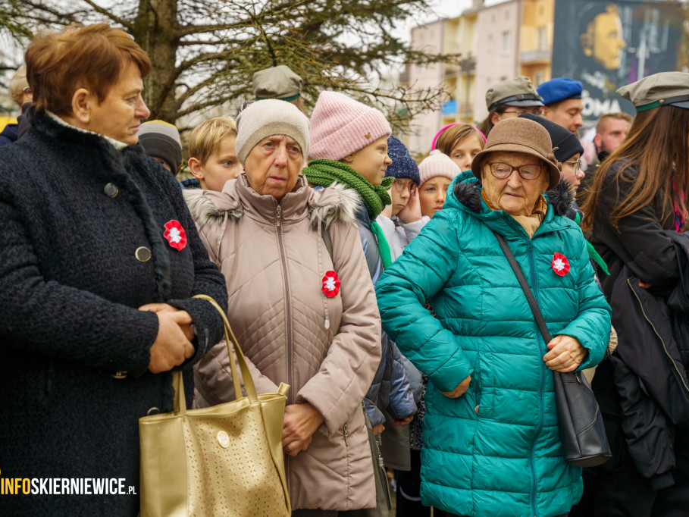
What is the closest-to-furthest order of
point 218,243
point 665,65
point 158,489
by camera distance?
point 158,489, point 218,243, point 665,65

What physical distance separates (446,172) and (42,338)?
3.26 m

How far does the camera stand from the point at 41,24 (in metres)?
6.73

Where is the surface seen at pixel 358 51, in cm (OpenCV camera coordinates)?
(16, -228, 793)

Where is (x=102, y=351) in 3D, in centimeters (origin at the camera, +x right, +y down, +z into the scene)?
(-67, 26, 198)

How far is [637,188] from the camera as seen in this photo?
3.86 metres

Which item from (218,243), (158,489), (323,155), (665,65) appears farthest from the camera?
(665,65)

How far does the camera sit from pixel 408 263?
2.92 meters

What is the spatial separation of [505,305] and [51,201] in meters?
1.71

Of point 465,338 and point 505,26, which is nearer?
point 465,338

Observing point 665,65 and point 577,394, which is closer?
point 577,394

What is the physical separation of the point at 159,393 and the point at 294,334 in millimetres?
625

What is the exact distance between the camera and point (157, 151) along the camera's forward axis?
161 inches

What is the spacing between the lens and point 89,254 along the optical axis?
2.06 metres

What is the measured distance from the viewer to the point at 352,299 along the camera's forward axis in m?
2.81

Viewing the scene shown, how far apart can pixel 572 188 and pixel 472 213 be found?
764 mm

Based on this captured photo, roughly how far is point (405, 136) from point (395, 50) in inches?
47.0

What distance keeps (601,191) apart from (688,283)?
0.67m

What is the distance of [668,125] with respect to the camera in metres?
4.00

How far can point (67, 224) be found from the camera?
6.71 ft

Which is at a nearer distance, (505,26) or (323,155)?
(323,155)

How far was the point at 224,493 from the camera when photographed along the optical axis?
7.03 ft

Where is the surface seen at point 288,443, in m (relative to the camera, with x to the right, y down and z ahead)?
(-0.20, 0.67, 2.59)
